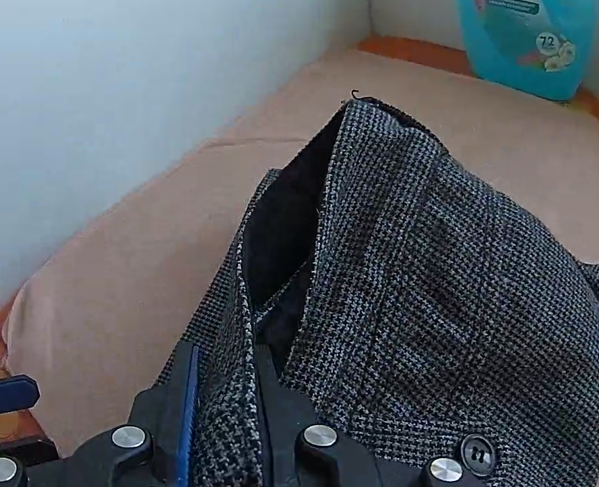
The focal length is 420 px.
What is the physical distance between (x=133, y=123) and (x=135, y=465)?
15.77 inches

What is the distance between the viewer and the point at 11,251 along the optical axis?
1.092 ft

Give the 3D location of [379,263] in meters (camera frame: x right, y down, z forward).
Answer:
(0.033, 0.008, 0.167)

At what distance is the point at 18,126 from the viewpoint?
0.985ft

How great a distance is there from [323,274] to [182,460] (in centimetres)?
9.8

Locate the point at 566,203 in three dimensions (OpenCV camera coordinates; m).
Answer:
(0.216, -0.033, 0.280)

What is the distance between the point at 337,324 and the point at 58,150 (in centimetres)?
33.2

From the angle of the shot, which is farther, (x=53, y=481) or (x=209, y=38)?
(x=209, y=38)

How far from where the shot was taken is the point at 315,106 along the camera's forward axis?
16.52 inches

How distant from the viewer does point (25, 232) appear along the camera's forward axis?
0.340 m

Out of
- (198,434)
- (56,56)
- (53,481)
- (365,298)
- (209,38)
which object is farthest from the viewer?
(209,38)

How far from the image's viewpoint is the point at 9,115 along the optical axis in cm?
28.9

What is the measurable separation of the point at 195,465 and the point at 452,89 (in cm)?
43.9

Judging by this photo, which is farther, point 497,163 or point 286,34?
point 286,34

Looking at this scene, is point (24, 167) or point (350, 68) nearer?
point (24, 167)

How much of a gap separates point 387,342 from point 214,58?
1.361 ft

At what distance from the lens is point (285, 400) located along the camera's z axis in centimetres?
9.1

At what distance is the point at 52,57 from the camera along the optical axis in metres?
0.301

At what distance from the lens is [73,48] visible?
1.032 ft

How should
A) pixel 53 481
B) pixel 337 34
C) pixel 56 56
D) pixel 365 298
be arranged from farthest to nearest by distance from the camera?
pixel 337 34 > pixel 56 56 > pixel 365 298 > pixel 53 481

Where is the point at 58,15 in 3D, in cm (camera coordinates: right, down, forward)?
(-20.5, -21.2, 28.8)

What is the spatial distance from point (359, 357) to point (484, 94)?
1.216 ft

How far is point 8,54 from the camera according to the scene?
0.265m
